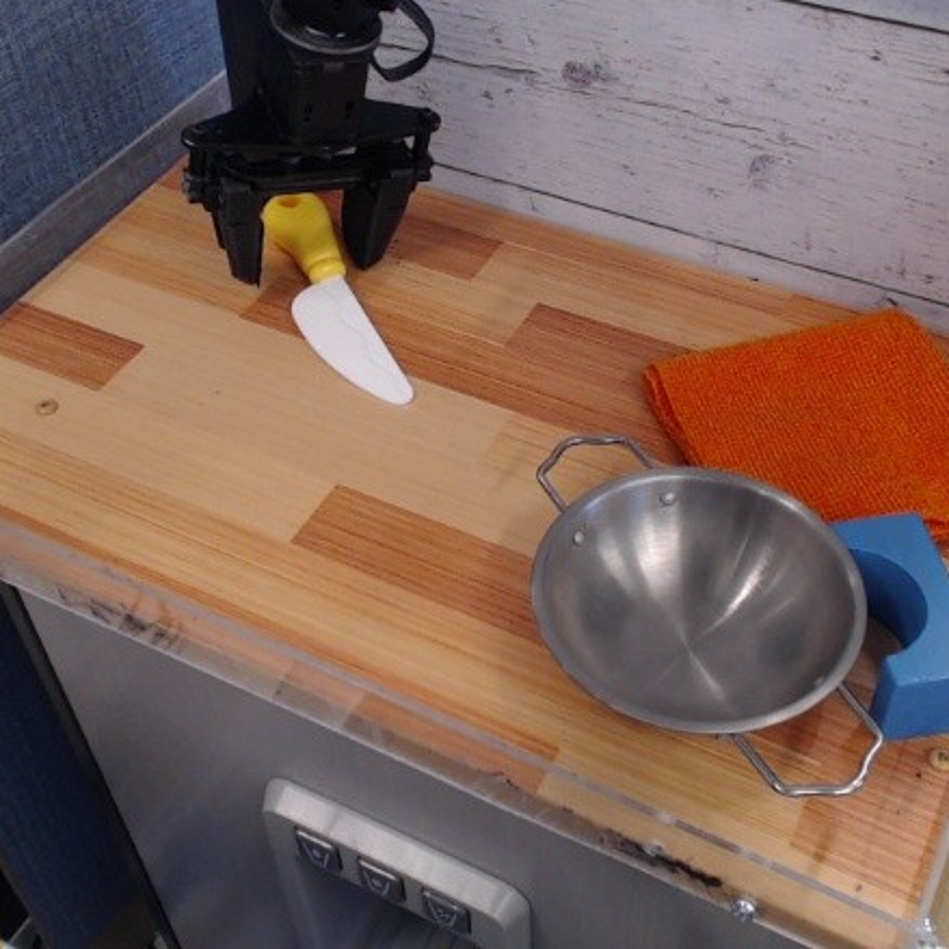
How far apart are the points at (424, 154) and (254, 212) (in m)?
0.077
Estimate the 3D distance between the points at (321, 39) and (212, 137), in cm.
5.8
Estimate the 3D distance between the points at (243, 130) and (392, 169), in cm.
6.1
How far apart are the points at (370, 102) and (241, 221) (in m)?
0.072
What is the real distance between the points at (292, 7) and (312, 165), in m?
0.072
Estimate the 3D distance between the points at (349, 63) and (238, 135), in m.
0.051
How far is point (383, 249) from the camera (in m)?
0.549
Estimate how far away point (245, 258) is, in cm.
52.1
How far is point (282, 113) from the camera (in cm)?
49.4
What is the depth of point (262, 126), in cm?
49.9
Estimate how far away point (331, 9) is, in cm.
45.7
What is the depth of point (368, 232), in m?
0.546
